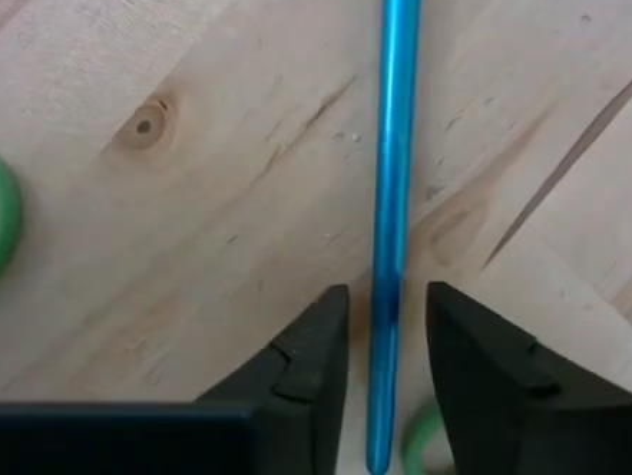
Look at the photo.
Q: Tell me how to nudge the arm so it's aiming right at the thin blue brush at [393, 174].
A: 0 centimetres right and 3 centimetres up.
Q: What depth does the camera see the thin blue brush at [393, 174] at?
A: 11 centimetres.
